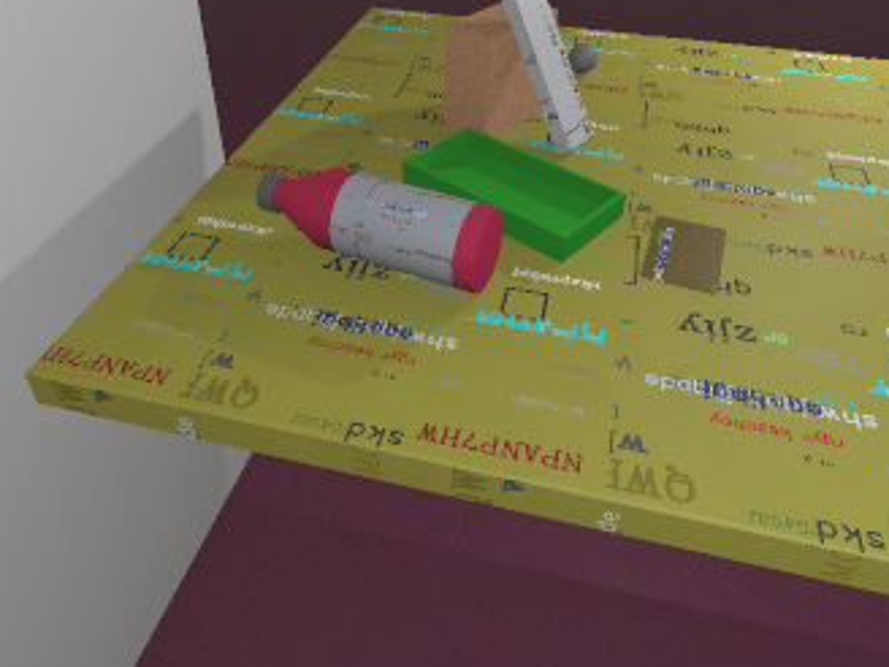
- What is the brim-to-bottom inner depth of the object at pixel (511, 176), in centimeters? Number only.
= 2
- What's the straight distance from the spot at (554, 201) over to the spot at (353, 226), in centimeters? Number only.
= 18
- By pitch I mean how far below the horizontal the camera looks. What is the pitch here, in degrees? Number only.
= 43
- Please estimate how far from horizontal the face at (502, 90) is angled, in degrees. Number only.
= 90
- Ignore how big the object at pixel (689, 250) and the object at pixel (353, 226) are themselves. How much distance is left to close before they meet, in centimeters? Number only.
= 10
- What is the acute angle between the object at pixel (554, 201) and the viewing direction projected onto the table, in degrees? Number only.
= 50
